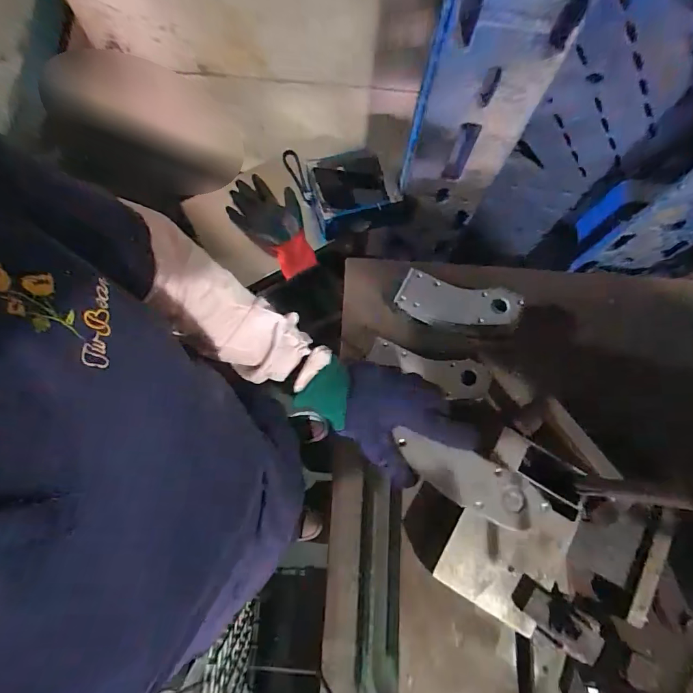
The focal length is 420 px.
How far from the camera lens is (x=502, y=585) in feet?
1.45

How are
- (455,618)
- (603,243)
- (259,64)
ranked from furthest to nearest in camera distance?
(603,243) → (259,64) → (455,618)

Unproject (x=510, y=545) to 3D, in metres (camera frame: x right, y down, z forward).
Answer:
(0.179, 0.217, 0.455)

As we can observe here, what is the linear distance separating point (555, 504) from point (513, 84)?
20.13 inches

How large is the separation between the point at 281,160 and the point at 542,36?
1.730 ft

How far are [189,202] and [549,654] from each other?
0.89 metres

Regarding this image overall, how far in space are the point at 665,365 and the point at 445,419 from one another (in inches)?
16.45

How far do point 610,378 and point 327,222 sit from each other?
1.794 feet

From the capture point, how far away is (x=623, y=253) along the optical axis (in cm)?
84.7

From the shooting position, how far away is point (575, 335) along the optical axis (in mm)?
662

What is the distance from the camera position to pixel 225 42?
69.7 centimetres

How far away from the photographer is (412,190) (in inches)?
29.94

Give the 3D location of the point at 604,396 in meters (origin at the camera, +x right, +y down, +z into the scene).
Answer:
(0.399, 0.078, 0.643)

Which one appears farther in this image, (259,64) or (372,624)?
(259,64)

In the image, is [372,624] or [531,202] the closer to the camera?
[372,624]

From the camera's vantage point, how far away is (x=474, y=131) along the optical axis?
0.61 meters

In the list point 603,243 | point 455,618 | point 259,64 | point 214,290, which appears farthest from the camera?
point 603,243

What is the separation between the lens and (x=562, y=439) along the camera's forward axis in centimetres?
47.0

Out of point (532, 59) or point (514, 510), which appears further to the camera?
point (532, 59)

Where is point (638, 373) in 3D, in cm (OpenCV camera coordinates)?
(44.5, 4.1, 63.4)

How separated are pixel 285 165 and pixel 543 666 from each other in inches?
35.94

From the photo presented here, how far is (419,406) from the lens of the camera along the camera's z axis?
444 millimetres

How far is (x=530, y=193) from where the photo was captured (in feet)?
2.88
